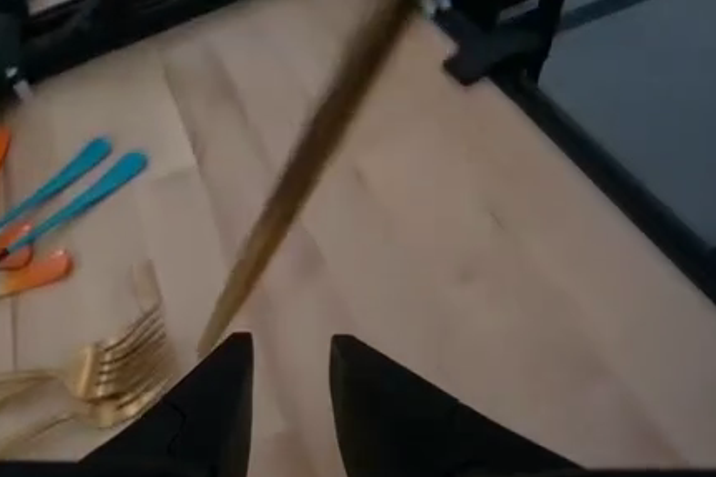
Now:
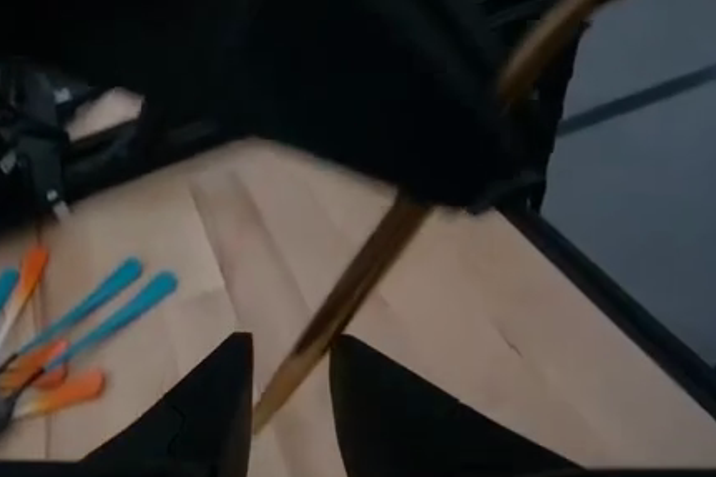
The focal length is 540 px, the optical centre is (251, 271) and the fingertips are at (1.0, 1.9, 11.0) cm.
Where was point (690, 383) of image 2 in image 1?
[685, 260]
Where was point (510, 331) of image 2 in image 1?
[497, 206]
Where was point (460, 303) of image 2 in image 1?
[444, 176]
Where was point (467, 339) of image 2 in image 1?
[449, 213]
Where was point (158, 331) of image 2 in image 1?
[127, 211]
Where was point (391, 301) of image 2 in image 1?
[368, 174]
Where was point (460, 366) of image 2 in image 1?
[441, 240]
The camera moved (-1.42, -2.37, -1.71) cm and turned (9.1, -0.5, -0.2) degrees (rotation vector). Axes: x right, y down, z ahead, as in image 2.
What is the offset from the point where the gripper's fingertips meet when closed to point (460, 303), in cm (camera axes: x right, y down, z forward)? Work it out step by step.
Match in image 1: (444, 176)
Lens distortion: small
Corrected for the turn = (444, 176) rotated by (-9.1, 0.5, 0.2) degrees = (447, 263)
Parallax in y = 263 − 303 = -40 px
Pixels from centre = 263 − 271 = -8 px
Depth = (focal length × move down − pixels from centre × move ahead) ÷ parallax = (540 × (-2.37) − (-8) × (-1.71)) ÷ (-40) = (-1279.8 − 13.68) ÷ (-40) = -1293.48 ÷ (-40) = 32.3 cm
Right of the camera = (x − centre x) × depth ÷ focal length = (460 − 251) × 32.3 ÷ 540 = 12.5 cm
Down from the camera = (y − centre y) × depth ÷ focal length = (303 − 271) × 32.3 ÷ 540 = 1.9 cm
From the fingertips = (right, down, depth) − fingertips = (12.5, 1.9, 32.3) − (1.0, 1.9, 11.0) = (11.5, 0.0, 21.3) cm
Between the fingers? no
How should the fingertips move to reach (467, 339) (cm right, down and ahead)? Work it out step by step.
Match in image 1: (449, 213)
Lens distortion: small
Corrected for the turn = (449, 213) rotated by (-9.1, 0.5, 0.2) degrees = (454, 300)
Parallax in y = 300 − 339 = -39 px
Pixels from centre = 300 − 271 = 29 px
Depth = (focal length × move down − pixels from centre × move ahead) ÷ parallax = (540 × (-2.37) − 29 × (-1.71)) ÷ (-39) = (-1279.8 − (-49.59)) ÷ (-39) = -1230.21 ÷ (-39) = 31.5 cm
Right of the camera = (x − centre x) × depth ÷ focal length = (467 − 251) × 31.5 ÷ 540 = 12.6 cm
Down from the camera = (y − centre y) × depth ÷ focal length = (339 − 271) × 31.5 ÷ 540 = 4.0 cm
From the fingertips = (right, down, depth) − fingertips = (12.6, 4.0, 31.5) − (1.0, 1.9, 11.0) = (11.6, 2.1, 20.5) cm
Between the fingers? no
